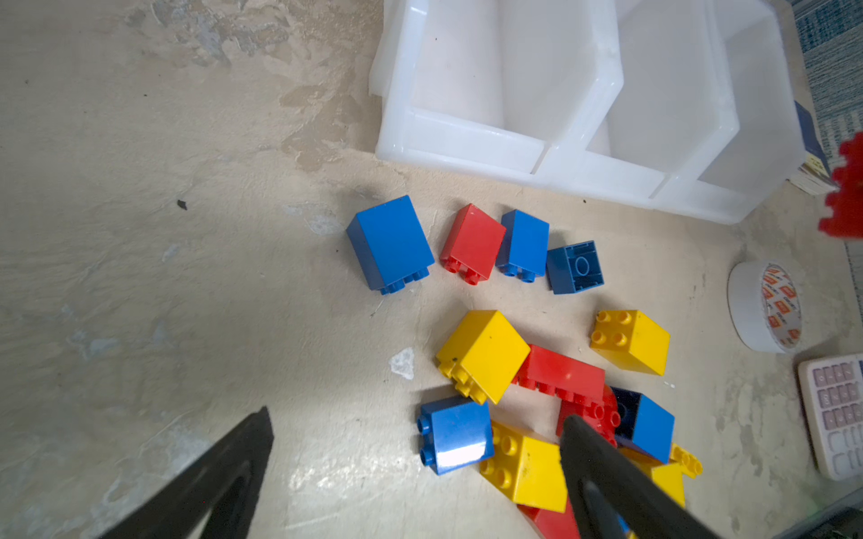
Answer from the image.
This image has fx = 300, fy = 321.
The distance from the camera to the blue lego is 173 mm.
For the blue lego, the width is 42 mm.
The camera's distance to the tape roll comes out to 302 mm.
